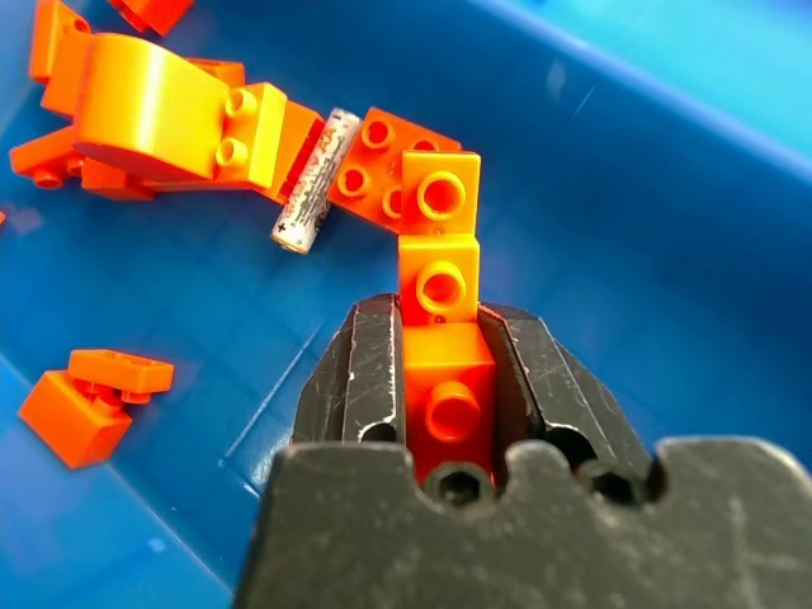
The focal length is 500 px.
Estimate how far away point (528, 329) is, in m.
0.09
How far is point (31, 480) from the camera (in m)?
0.17
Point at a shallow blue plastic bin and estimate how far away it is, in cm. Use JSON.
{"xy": [647, 202], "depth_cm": 14.1}
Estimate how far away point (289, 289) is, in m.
0.17
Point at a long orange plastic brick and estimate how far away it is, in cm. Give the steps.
Position in the image: (364, 189)
Edge pixels: (369, 218), (416, 126)
Span in the image = √((416 - 369)² + (218 - 126)²) = 103 px
Real span ≈ 2.9 cm
Depth = focal length · real span / span in the image = 500 · 2.9 / 103 = 14.1 cm
